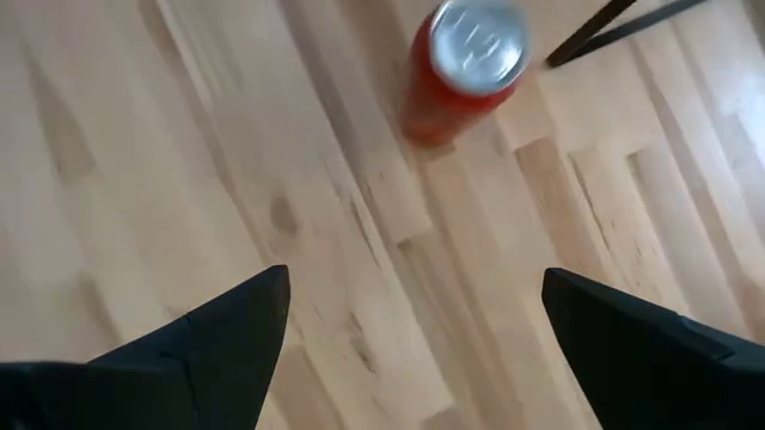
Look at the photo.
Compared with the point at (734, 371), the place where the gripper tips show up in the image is higher.
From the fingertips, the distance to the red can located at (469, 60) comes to 5.4 inches.
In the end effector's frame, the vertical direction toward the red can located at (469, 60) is up.
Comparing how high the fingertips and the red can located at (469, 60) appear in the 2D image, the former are lower.
